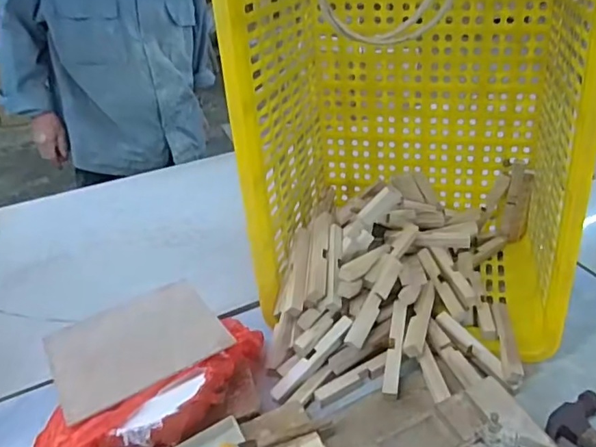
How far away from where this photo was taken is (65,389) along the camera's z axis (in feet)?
2.062

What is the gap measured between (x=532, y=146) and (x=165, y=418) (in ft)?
2.170

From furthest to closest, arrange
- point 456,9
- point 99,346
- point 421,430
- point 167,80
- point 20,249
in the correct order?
point 167,80
point 20,249
point 456,9
point 99,346
point 421,430

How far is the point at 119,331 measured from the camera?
68.7cm

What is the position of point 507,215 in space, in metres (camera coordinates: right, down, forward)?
(0.372, -0.013, 0.871)

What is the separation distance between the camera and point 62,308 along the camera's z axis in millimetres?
915

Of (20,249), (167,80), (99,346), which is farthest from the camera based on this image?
(167,80)

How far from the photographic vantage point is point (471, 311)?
0.729 meters

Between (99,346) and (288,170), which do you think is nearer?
(99,346)

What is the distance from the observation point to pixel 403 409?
62.8 cm

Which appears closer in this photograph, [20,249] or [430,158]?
[430,158]

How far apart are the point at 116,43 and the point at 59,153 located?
0.305 meters

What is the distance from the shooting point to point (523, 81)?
0.764 metres

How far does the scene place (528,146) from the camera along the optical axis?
0.814 m

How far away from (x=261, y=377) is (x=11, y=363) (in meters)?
0.373

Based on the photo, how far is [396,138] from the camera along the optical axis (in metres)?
0.883

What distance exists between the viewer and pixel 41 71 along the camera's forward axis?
1.306m

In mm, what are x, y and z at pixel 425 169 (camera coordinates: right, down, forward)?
(229, -96, 891)

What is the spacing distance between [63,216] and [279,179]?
2.044 ft

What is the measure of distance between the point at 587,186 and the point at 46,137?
1230 millimetres

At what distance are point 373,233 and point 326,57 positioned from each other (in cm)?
30.4

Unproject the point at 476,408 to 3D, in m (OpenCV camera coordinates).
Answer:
(0.205, 0.210, 0.577)

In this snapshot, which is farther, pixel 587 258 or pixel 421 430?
pixel 587 258
